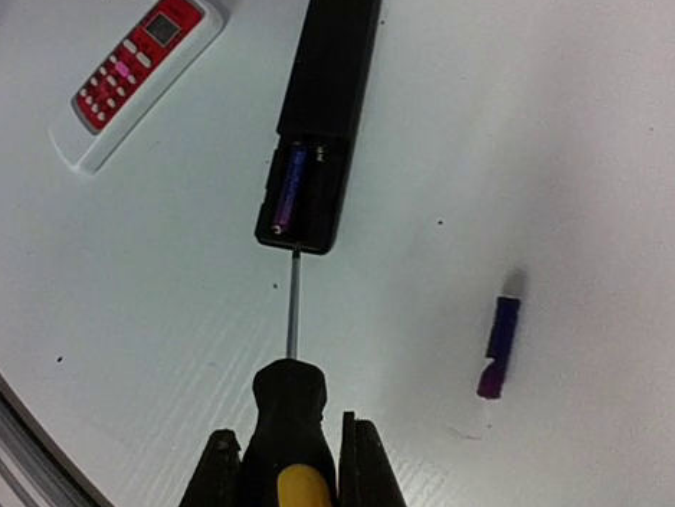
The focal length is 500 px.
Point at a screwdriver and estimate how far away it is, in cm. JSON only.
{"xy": [288, 424], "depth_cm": 9.2}
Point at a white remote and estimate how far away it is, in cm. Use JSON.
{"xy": [138, 72], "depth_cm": 28.4}
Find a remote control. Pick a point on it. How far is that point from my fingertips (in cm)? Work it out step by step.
Where the fingertips would meet: pixel (283, 452), depth ~ 9.3 cm
Remote control: pixel (330, 69), depth ~ 24.3 cm
Forward = object depth - fingertip depth = 24.3 - 9.3 = 15.0 cm
Right of the fingertips ~ 2.3 cm
Down from the fingertips ~ -11.7 cm
Straight-line distance = sqrt(forward**2 + right**2 + down**2) = sqrt(15.0**2 + 2.3**2 + (-11.7)**2) = 19.2 cm
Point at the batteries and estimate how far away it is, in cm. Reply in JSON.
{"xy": [294, 187], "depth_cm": 23.2}
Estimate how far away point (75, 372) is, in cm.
26.5
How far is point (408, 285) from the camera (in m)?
0.213
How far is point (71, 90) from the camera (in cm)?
32.9
